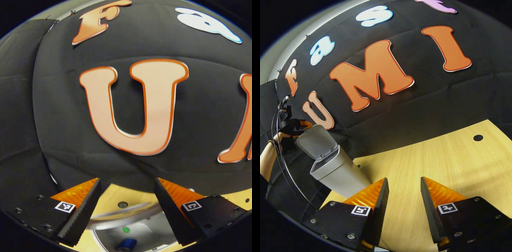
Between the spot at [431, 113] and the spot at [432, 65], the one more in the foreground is the spot at [432, 65].
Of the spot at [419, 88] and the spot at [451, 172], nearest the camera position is the spot at [451, 172].
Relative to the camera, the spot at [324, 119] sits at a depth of 0.692 meters.
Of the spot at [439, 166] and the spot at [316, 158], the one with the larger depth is the spot at [316, 158].
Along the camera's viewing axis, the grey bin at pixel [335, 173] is 0.443 meters out.
